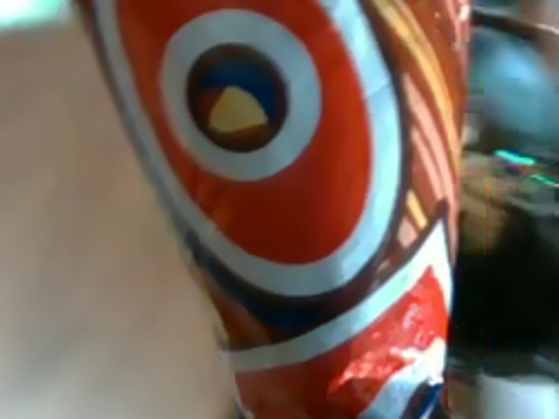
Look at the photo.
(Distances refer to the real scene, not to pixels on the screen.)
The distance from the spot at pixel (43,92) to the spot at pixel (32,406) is 94 mm.
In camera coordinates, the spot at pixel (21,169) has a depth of 199 mm.
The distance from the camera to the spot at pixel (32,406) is 225 mm.
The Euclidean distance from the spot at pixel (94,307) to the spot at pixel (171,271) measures 45 mm.
